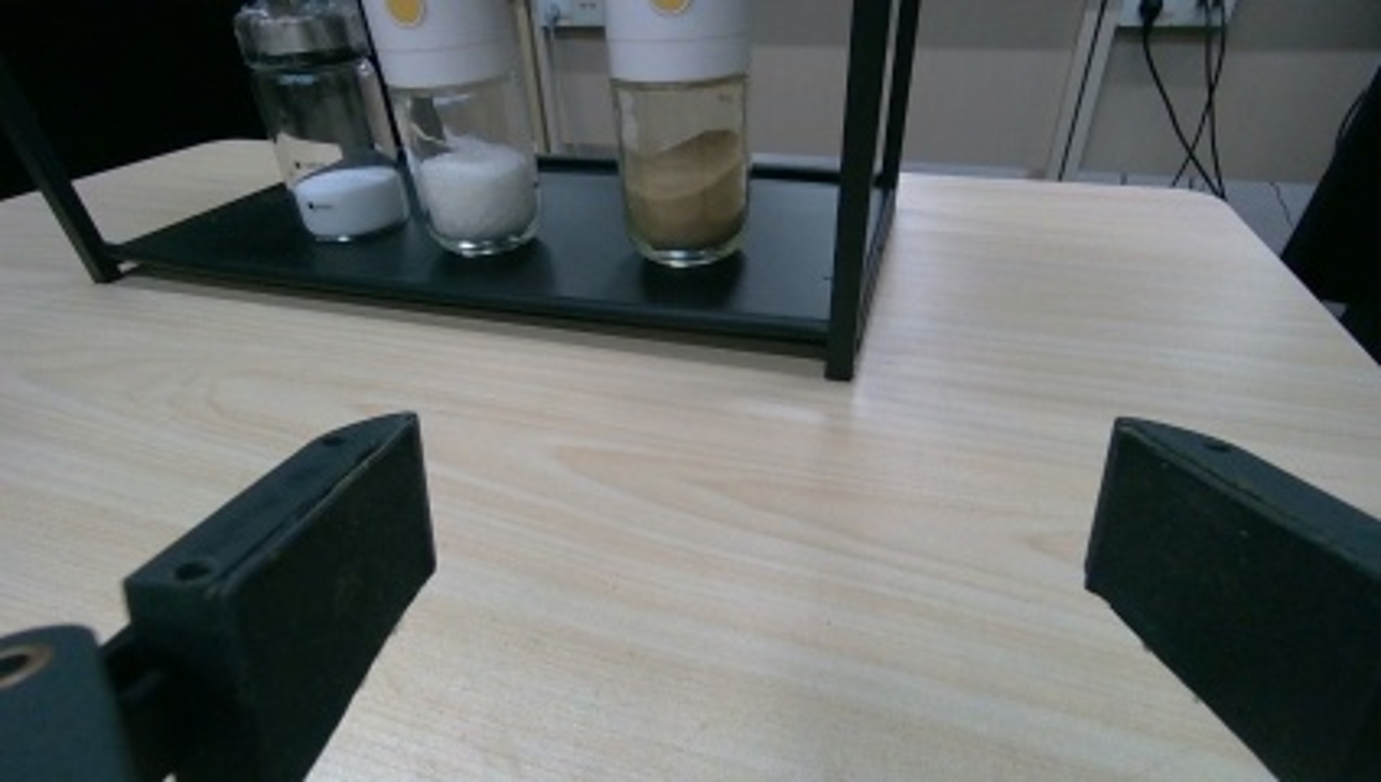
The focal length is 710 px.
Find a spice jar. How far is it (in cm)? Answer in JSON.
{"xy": [444, 40], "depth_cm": 29.1}
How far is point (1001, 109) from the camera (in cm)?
144.5
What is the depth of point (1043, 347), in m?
0.28
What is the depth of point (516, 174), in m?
0.34
